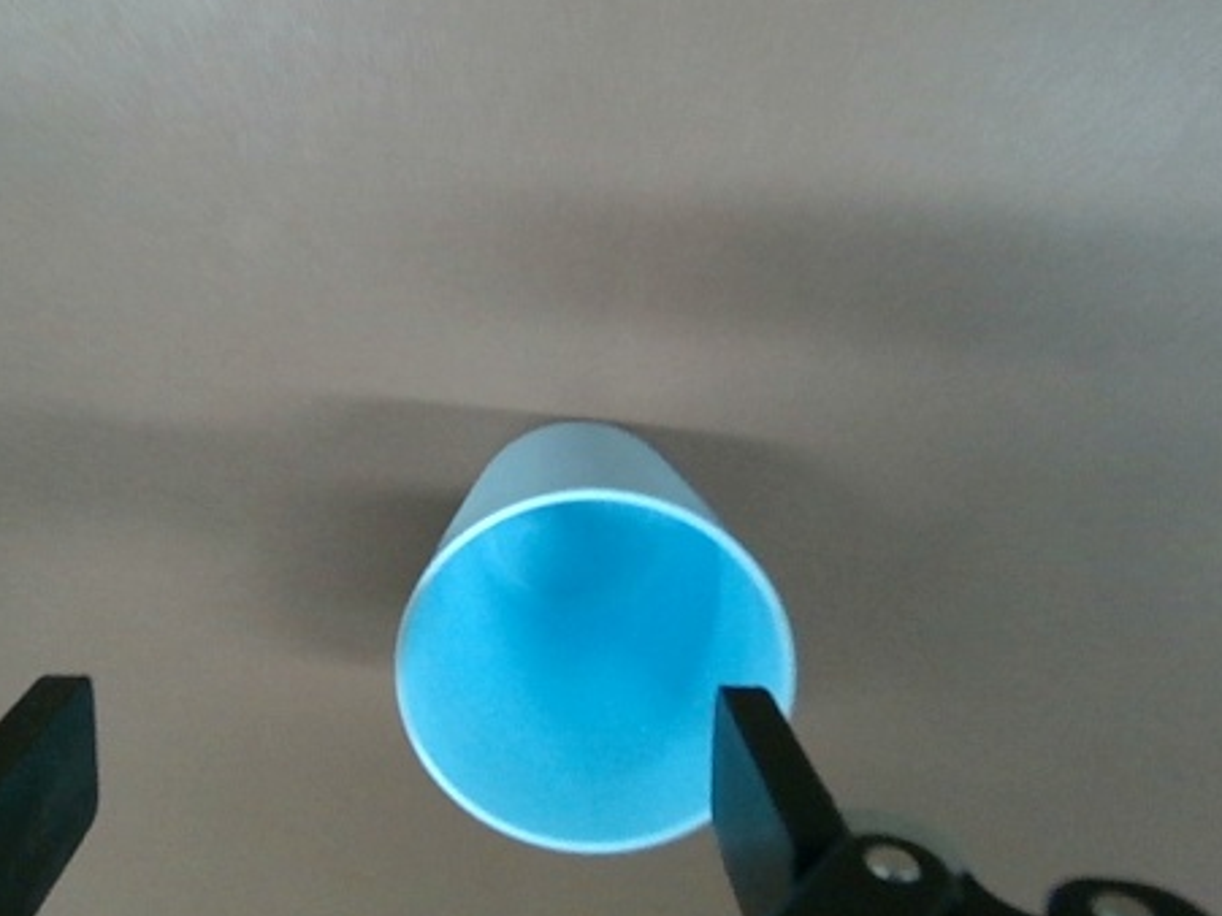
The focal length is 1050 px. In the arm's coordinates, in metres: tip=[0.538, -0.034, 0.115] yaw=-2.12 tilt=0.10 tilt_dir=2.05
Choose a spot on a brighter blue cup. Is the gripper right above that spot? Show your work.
Brighter blue cup: at (586, 605)
Going straight down, the gripper lands at: (435, 600)
Error right in the picture ≈ 0.035 m
Error up in the picture ≈ -0.032 m
Picture right, in the arm's axes = (cos(yaw), sin(yaw)) = (cos(-2.12), sin(-2.12)) = (-0.522, -0.853)
Picture up, in the arm's axes = (-sin(yaw), cos(yaw)) = (0.853, -0.522)
Move = error right × picture right + error up × picture up = 0.035 × (-0.522, -0.853) + (-0.032) × (0.853, -0.522) = (-0.046, -0.013) m
New position = tip + move = (0.538, -0.034) + (-0.046, -0.013) = (0.492, -0.047) m
Distance to move = √((-0.046)² + (-0.013)²) = 0.048 m
Lined up (within 0.02 m)? 0.048 ≥ 0.02, so no
